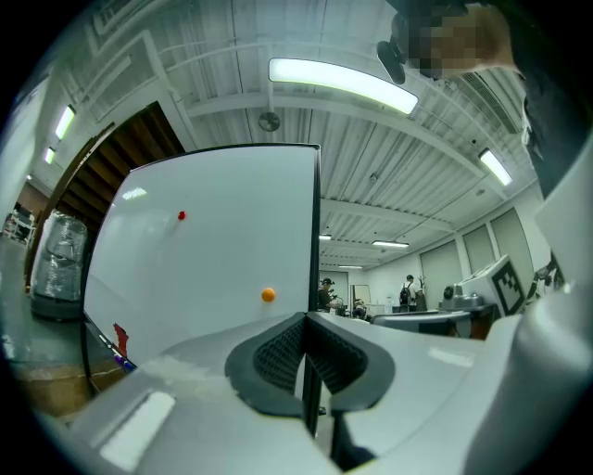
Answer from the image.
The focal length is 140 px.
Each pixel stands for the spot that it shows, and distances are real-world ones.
The distance of the point at (273, 173) from the point at (333, 157) is about 1.7 metres.
The distance of the point at (376, 240) from the point at (397, 161) is about 2.4 metres.
The distance of the point at (210, 131) from the point at (400, 278) is about 5.5 metres.
Relative to the camera, the point at (333, 157) sits at a depth of 1.8 metres.
Depth comparison of the point at (400, 278) and the point at (273, 173): the farther is the point at (400, 278).
